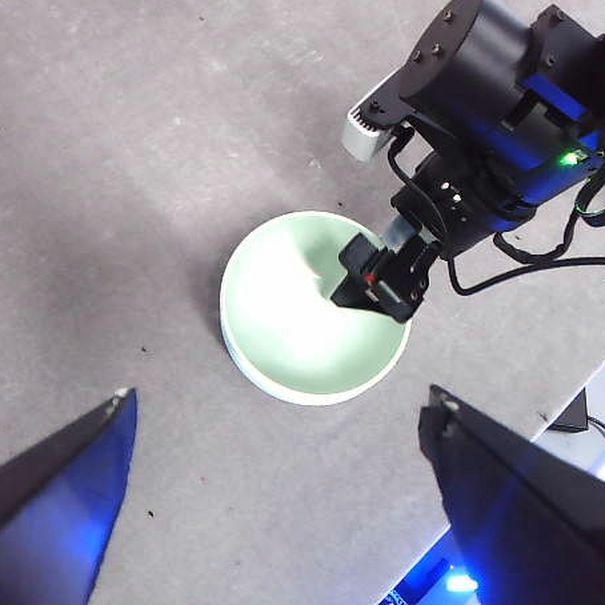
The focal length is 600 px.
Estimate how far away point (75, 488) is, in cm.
9.6
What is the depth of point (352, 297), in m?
0.438
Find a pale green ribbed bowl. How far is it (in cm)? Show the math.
Position in the image: (308, 351)
Endpoints: (277, 219), (341, 400)
Size in the image = √((341 - 277)² + (400 - 219)²) = 192 px
Physical size ≈ 14.7 cm
Distance = focal length · physical size / size in the image = 600 · 14.7 / 192 = 45.9 cm
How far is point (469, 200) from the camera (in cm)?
34.8
